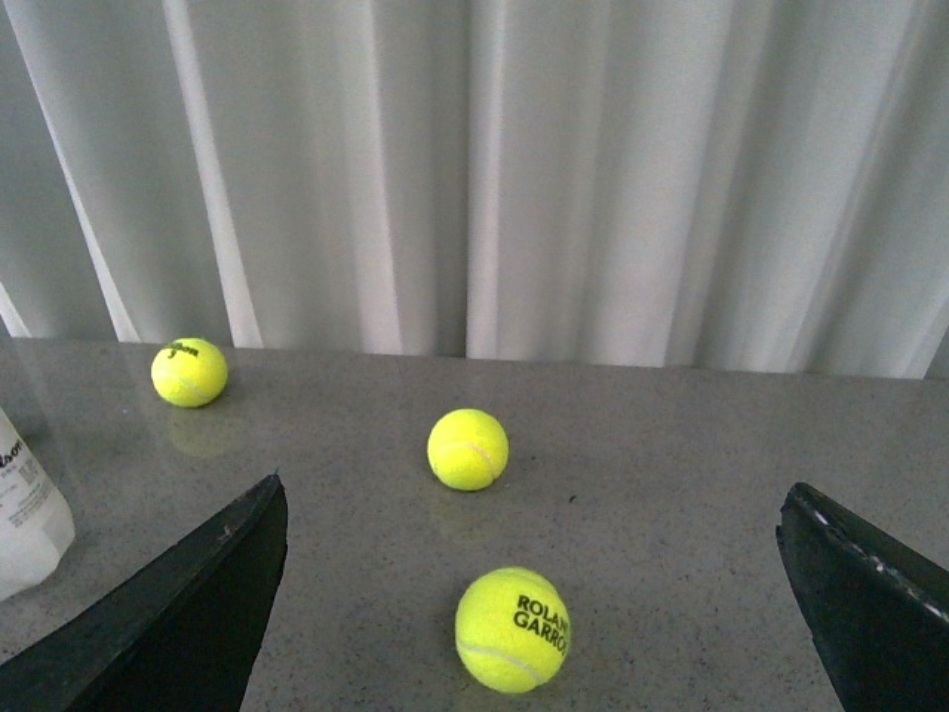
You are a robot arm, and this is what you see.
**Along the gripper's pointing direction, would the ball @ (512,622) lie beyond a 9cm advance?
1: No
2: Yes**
2

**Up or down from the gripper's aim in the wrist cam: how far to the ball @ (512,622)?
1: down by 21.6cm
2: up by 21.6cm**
1

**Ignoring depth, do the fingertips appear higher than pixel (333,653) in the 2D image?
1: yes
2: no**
1

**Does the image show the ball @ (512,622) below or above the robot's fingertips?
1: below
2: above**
1

